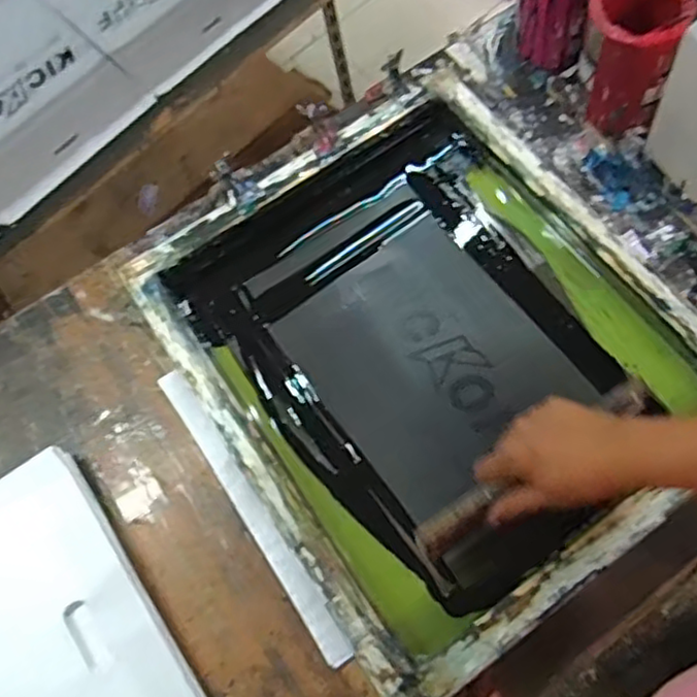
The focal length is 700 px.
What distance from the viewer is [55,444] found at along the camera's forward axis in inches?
32.13

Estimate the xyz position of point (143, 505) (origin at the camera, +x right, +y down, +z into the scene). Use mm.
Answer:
(-213, 166, 778)

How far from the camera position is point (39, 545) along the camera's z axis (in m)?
0.747

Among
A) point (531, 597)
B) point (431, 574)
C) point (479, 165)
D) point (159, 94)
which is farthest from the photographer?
point (159, 94)

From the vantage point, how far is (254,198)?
83.5 cm

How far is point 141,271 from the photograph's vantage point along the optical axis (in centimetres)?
82.4

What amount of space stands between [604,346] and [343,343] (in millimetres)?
283

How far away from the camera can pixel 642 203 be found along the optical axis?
780 mm

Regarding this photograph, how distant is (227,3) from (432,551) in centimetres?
132.3

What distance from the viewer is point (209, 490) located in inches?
30.42

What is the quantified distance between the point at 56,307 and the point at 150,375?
0.161m

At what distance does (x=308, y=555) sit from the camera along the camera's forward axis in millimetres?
665

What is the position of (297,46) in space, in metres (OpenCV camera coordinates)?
(-0.141, -0.866, 2.004)

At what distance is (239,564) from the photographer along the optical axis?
2.413 ft

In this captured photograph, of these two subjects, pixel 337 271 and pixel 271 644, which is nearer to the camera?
pixel 271 644

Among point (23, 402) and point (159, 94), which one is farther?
point (159, 94)

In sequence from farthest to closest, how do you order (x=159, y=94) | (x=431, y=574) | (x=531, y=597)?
(x=159, y=94) > (x=431, y=574) > (x=531, y=597)

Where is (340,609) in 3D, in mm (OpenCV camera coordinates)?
(-5, 235, 641)

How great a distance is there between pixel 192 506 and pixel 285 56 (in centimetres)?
161.0

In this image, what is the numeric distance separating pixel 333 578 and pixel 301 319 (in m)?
0.279

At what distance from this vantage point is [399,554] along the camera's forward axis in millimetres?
683

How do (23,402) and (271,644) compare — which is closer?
(271,644)

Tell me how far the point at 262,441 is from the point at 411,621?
0.225 meters
